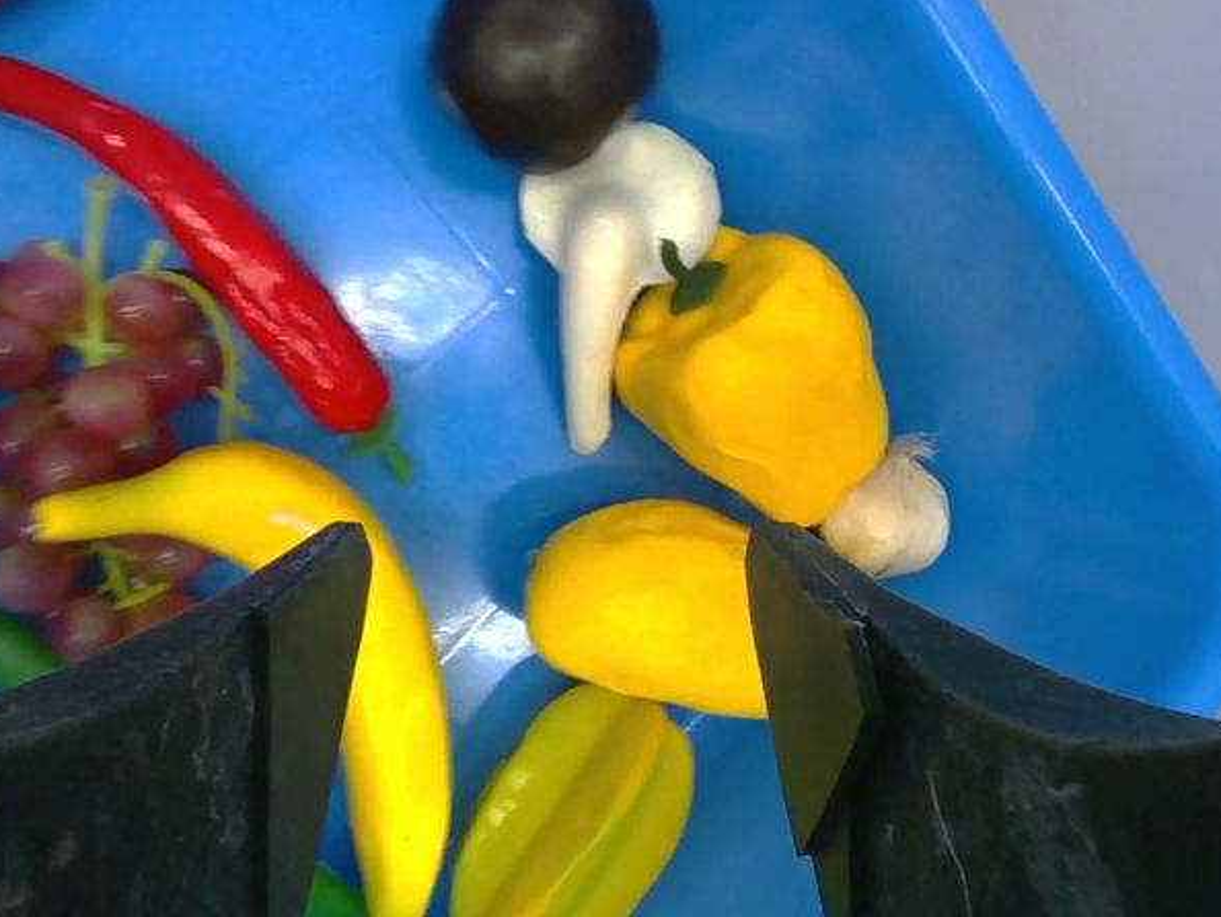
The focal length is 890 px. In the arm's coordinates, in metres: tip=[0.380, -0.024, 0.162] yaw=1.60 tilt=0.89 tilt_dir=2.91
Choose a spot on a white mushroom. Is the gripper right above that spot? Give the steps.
White mushroom: pixel (634, 198)
Going straight down, the gripper lands at: (441, 475)
Gap right in the picture ≈ 0.052 m
Gap up in the picture ≈ 0.084 m
Picture right, in the arm's axes = (cos(yaw), sin(yaw)) = (cos(1.60), sin(1.60)) = (-0.029, 1.000)
Picture up, in the arm's axes = (-sin(yaw), cos(yaw)) = (-1.000, -0.029)
Move = gap right × picture right + gap up × picture up = 0.052 × (-0.029, 1.000) + 0.084 × (-1.000, -0.029) = (-0.086, 0.050) m
Goal = tip + move = (0.380, -0.024) + (-0.086, 0.050) = (0.294, 0.026) m
Length of the move = √((-0.086)² + 0.050²) = 0.099 m
Lined up (within 0.02 m)? 0.099 ≥ 0.02, so no
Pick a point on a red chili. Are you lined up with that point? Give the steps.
Red chili: pixel (251, 270)
Going straight down, the gripper lands at: (441, 475)
Gap right in the picture ≈ -0.054 m
Gap up in the picture ≈ 0.059 m
Picture right, in the arm's axes = (cos(yaw), sin(yaw)) = (cos(1.60), sin(1.60)) = (-0.029, 1.000)
Picture up, in the arm's axes = (-sin(yaw), cos(yaw)) = (-1.000, -0.029)
Move = gap right × picture right + gap up × picture up = -0.054 × (-0.029, 1.000) + 0.059 × (-1.000, -0.029) = (-0.057, -0.056) m
Goal = tip + move = (0.380, -0.024) + (-0.057, -0.056) = (0.323, -0.080) m
Length of the move = √((-0.057)² + (-0.056)²) = 0.080 m
Lined up (within 0.02 m)? 0.080 ≥ 0.02, so no
